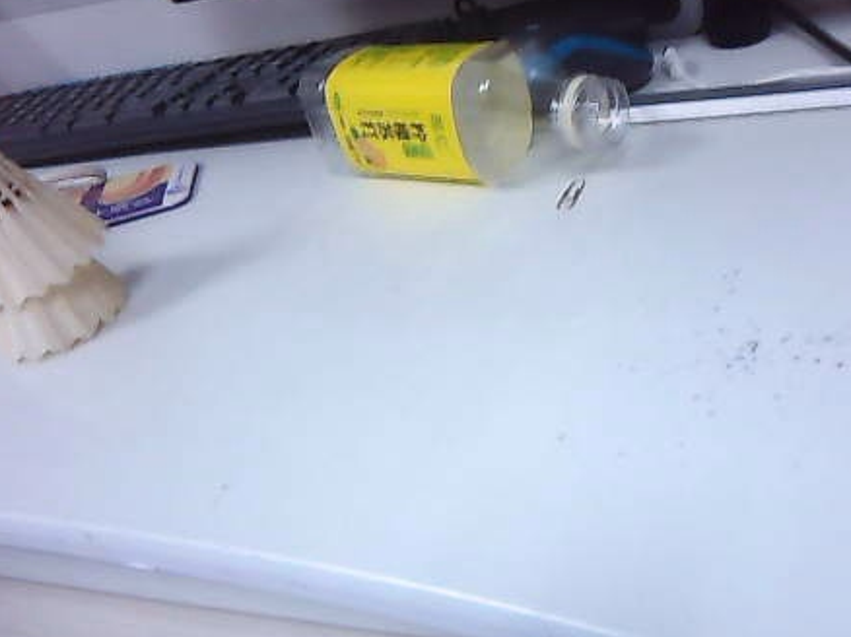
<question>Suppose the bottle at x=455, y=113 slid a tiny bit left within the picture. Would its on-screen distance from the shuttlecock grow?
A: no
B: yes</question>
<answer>A</answer>
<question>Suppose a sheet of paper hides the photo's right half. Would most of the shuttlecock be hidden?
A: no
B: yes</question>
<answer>A</answer>
